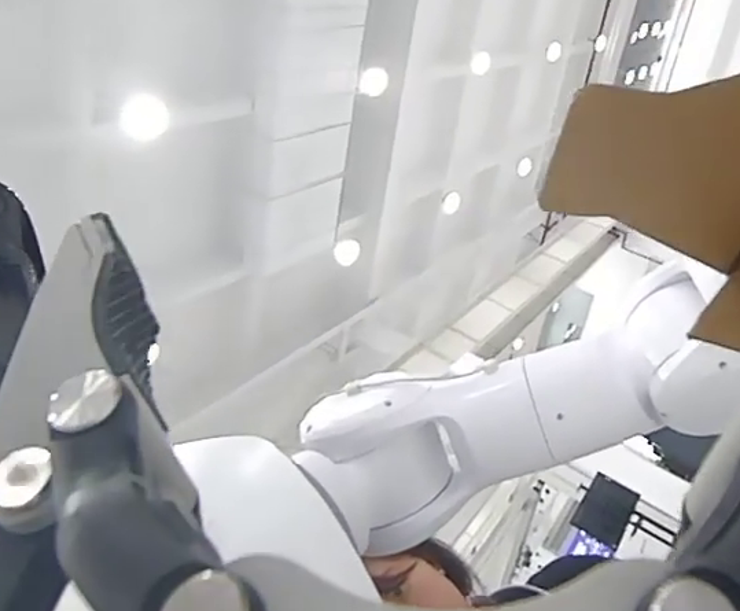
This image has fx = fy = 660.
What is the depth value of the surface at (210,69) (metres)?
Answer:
3.77
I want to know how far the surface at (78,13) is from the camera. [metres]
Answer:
3.28
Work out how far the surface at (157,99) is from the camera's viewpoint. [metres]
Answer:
3.70
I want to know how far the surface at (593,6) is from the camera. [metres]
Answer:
5.08
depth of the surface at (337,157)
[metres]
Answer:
4.39
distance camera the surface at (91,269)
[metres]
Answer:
0.11
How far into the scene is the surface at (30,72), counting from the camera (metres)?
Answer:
3.30
